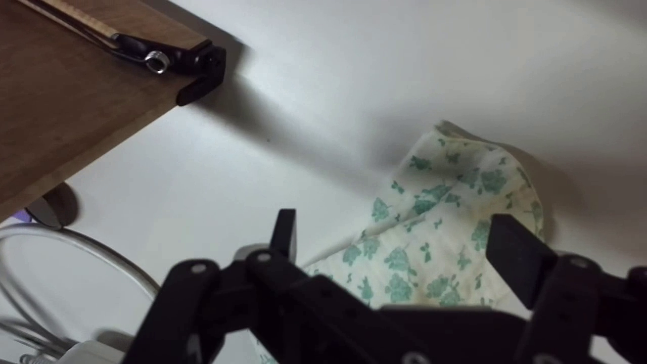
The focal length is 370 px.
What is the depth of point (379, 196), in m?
0.233
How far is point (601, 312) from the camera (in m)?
0.114
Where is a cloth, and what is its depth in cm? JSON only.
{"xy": [414, 262], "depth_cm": 19.5}
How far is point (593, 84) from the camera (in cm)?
19.6
